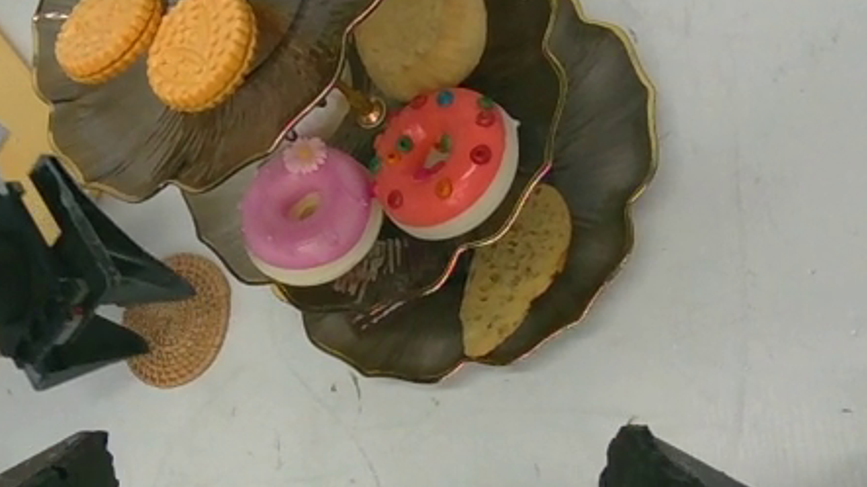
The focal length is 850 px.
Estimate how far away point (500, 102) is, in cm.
37.4
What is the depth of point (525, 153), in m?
0.36
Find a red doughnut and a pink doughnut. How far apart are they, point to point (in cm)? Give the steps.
Red doughnut: at (445, 147), depth ≈ 36.4 cm
Pink doughnut: at (312, 216), depth ≈ 38.7 cm
Offset across the image ≈ 6.4 cm
Depth offset = 38.7 − 36.4 = 2.3 cm
Total distance = √(offset across the image² + depth offset²) = √(6.4² + 2.3²) = 6.8 cm
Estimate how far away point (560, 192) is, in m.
0.47
